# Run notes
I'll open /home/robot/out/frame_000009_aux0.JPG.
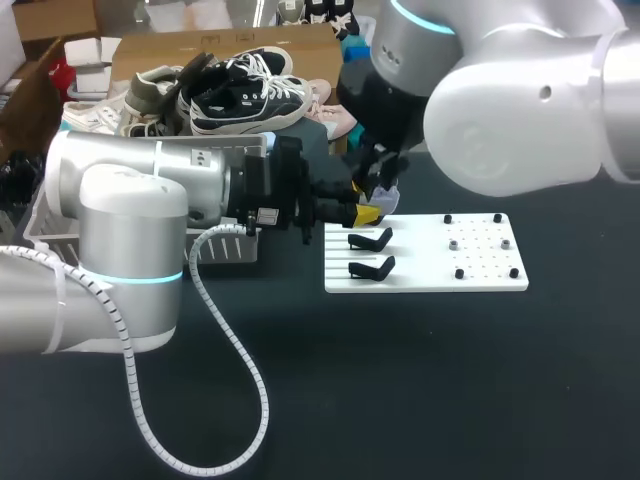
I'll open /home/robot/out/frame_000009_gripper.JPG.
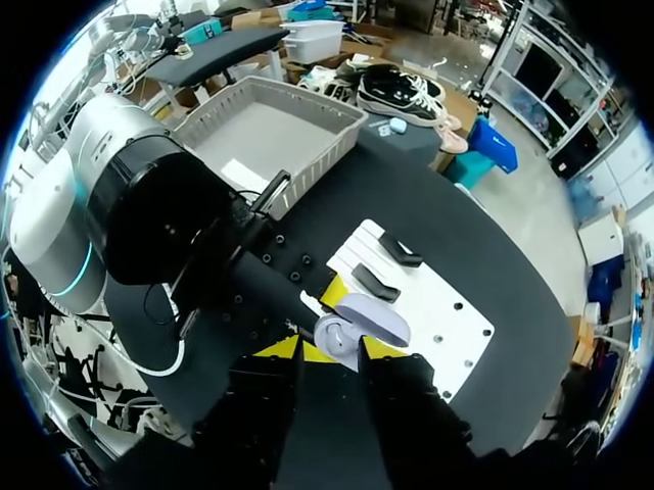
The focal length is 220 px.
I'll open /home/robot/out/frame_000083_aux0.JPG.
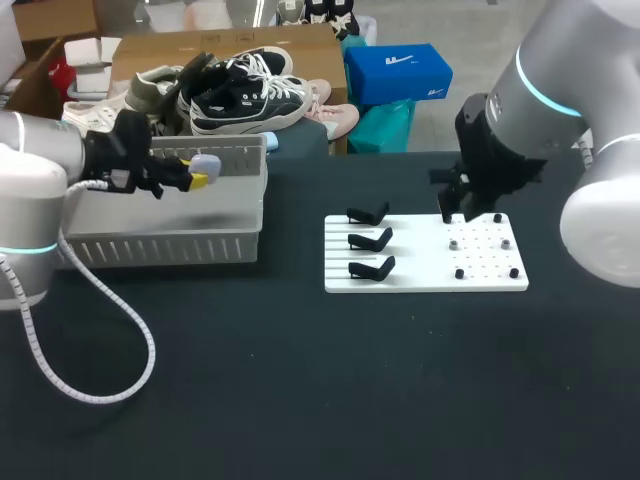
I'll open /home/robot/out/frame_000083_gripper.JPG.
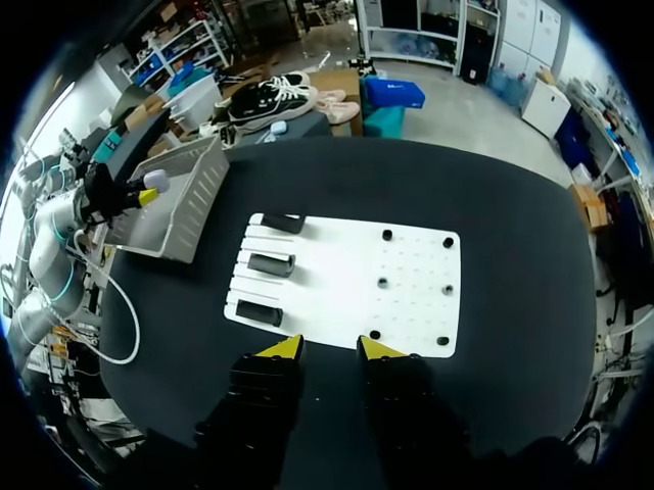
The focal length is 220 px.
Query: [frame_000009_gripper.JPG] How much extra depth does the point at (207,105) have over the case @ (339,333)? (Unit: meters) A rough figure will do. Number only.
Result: 0.22
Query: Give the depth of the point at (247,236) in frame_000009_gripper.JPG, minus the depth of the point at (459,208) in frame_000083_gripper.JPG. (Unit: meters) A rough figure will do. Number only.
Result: -0.15
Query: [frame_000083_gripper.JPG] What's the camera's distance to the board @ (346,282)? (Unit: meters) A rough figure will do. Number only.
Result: 0.25
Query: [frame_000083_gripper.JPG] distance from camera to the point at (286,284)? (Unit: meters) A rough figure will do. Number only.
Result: 0.27
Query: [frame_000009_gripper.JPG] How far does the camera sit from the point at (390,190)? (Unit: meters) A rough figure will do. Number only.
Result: 0.35
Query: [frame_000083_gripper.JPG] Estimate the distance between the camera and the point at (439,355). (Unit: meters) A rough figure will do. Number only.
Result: 0.21
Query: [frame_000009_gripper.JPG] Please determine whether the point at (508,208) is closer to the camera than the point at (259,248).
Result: No.
